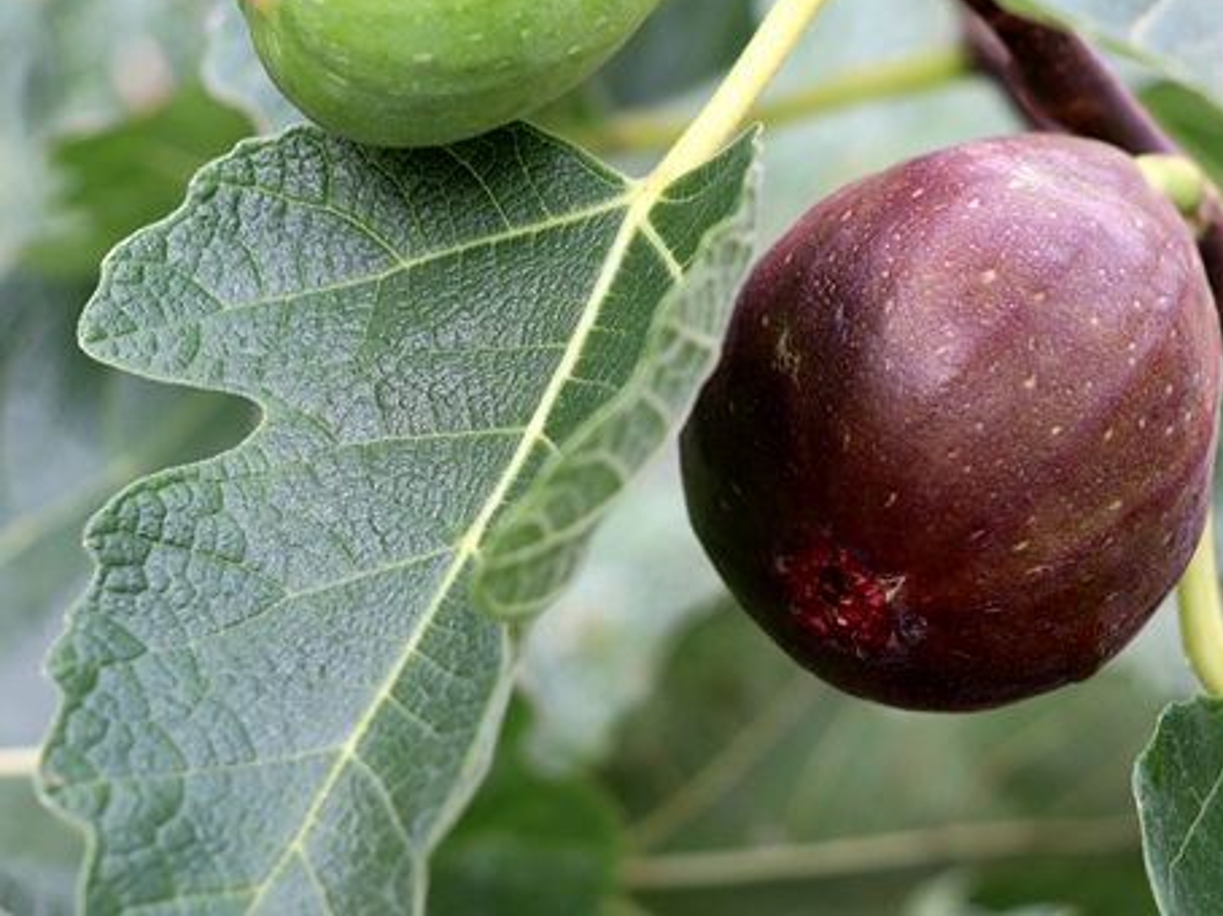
What's the distance from my viewpoint to the green leaf at [362, 494], in cm? Answer in JSON.
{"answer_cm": 27.9}
How long would a straight line from the point at [1065, 303] to the green leaf at [362, 494] be, in cm? Answer in JSON.
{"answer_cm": 5.9}
What depth does the camera see the point at [1065, 303] at, in cm? Answer in JSON.
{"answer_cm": 27.5}
